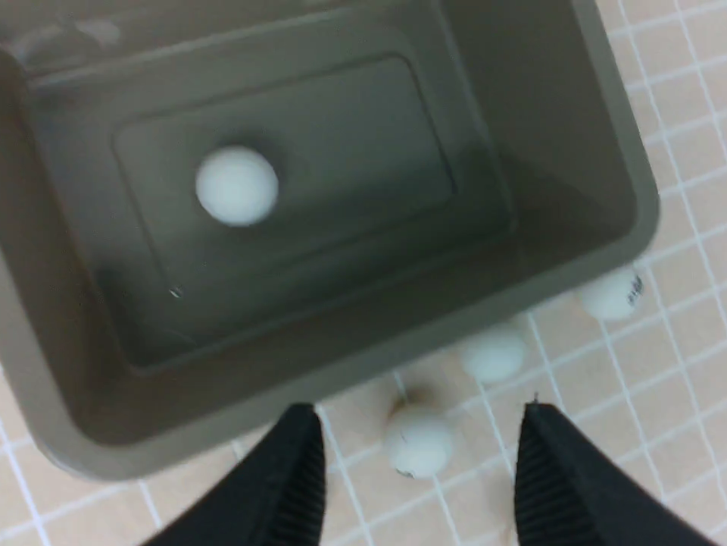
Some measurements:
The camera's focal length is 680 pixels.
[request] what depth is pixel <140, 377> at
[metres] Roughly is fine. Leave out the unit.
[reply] 0.35
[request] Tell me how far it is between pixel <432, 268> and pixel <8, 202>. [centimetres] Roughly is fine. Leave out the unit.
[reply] 22
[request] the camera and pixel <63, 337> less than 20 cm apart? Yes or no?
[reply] No.
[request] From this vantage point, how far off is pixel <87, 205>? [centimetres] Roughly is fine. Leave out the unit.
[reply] 35
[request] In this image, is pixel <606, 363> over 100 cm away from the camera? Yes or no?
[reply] No.
